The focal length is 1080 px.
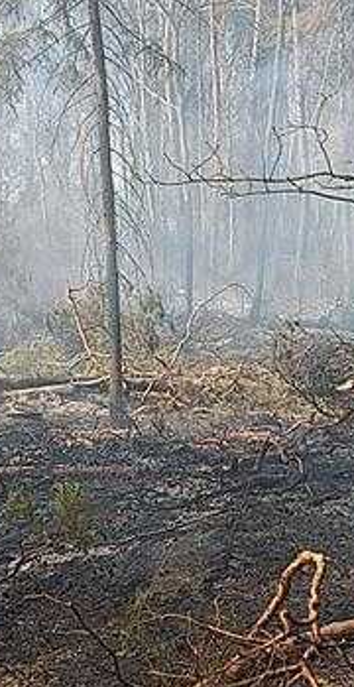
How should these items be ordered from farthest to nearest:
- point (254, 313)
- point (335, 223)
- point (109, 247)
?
point (335, 223) → point (254, 313) → point (109, 247)

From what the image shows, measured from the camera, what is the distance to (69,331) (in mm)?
20026

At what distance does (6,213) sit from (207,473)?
91.8 ft

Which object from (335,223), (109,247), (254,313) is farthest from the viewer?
(335,223)

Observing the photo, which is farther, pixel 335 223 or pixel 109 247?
pixel 335 223

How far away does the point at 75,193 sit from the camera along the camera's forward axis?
4295 centimetres

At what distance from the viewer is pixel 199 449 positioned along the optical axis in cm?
1184

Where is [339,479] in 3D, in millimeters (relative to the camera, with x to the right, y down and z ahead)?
(1569, 1314, 10273)

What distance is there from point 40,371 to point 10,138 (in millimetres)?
29897

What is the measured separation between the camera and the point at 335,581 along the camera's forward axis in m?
7.18

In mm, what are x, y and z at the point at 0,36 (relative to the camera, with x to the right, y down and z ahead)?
(-2529, -4400, 16148)

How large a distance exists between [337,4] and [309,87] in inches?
305

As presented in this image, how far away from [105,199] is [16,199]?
28.3 meters

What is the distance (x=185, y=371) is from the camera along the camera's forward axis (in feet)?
54.1

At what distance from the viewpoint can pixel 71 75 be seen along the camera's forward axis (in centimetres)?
1629

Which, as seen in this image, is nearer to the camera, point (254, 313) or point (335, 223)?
point (254, 313)

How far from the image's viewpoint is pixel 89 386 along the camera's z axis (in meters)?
16.4

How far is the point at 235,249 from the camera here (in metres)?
41.8

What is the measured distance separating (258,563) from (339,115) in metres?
39.6

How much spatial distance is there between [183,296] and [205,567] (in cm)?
2903

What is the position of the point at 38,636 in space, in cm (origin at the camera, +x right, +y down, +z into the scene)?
(-83, 175, 634)

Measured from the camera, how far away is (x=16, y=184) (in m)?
44.6
